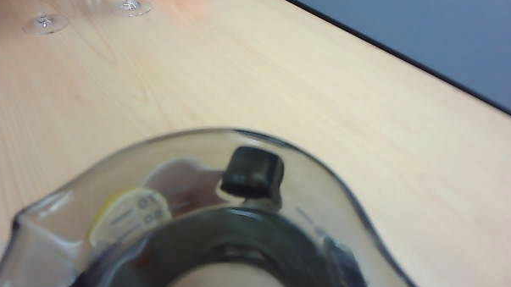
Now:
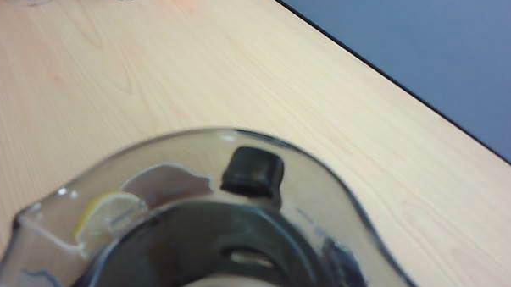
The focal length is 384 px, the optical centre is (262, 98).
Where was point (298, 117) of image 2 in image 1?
[309, 105]
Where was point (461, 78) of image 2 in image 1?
[484, 50]
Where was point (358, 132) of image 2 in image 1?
[370, 113]
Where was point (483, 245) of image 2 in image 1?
[506, 208]
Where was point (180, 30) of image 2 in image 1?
[189, 38]
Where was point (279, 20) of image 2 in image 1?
[283, 15]
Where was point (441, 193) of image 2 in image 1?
[458, 163]
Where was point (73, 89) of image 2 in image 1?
[93, 104]
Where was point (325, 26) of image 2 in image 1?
[339, 17]
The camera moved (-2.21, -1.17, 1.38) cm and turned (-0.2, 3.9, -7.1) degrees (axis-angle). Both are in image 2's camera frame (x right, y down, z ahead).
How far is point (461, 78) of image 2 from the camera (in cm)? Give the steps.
Same point in image 1: (484, 50)
Lens distortion: small
With the camera's turn undone = (484, 50) rotated by (0.2, -3.9, 7.1) degrees = (455, 76)
Disparity in x = 455 - 461 = -6 px, too small to triangulate
Depth: about 159.7 cm
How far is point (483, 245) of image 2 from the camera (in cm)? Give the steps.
Same point in image 1: (506, 208)
Lens distortion: small
With the camera's turn undone = (506, 208) rotated by (0.2, -3.9, 7.1) degrees = (456, 229)
Disparity in x = 456 - 483 = -27 px
Pixels from centre = 456 - 262 = 194 px
Depth = (focal length * move right - pixels from centre * move ahead) / disparity = (384 * (-2.21) - 194 * 1.38) / (-27) = (-848.64 - 267.72) / (-27) = -1116.36 / (-27) = 41.3 cm
